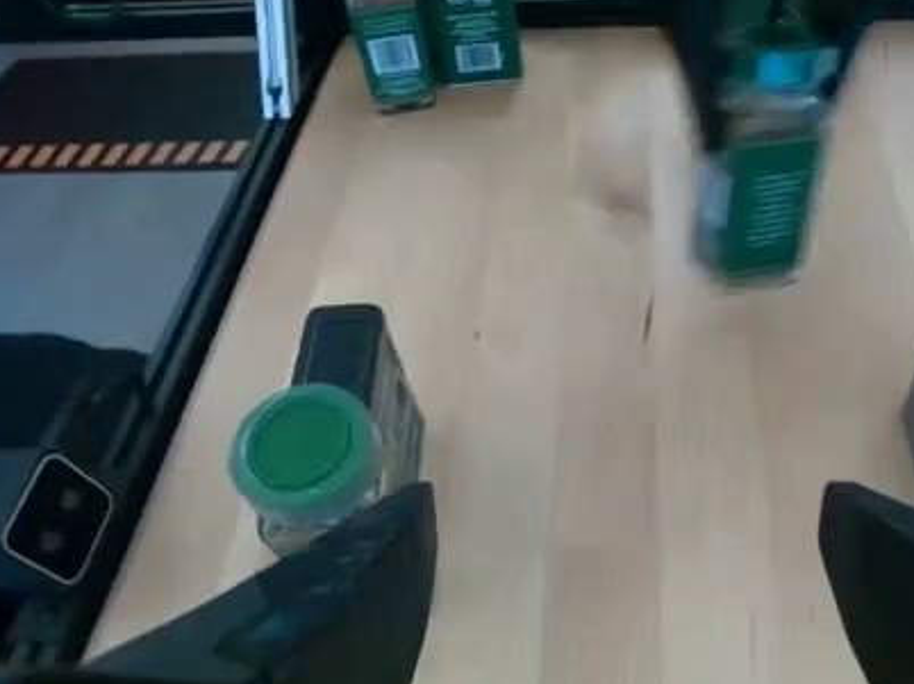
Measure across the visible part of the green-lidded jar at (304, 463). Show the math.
True size ≈ 4.2 cm
Opposite edges: (243, 495), (374, 427)
Apparent size = √((374 − 243)² + (495 − 427)²) = 148 px
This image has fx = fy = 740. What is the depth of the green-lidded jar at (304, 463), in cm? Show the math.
Depth = focal length × true size ÷ apparent size = 740 × 4.2 ÷ 148 = 21.0 cm
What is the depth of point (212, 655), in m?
0.059
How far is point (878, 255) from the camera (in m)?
0.399
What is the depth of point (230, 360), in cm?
38.3
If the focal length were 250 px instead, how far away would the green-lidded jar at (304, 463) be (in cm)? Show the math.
Depth = focal length × true size ÷ apparent size = 250 × 4.2 ÷ 148 = 7.1 cm
